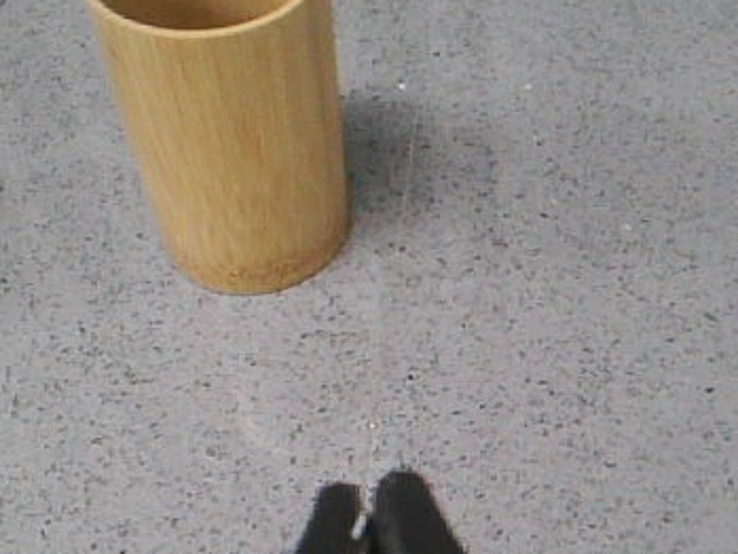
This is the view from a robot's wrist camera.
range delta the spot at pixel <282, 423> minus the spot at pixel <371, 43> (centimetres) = -13.4
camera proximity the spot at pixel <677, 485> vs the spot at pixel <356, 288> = spot at pixel <677, 485>
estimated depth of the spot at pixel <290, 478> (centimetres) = 36.1
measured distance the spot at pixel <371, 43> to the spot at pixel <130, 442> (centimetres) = 23.8
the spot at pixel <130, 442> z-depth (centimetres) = 37.2
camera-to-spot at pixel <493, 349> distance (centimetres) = 39.3
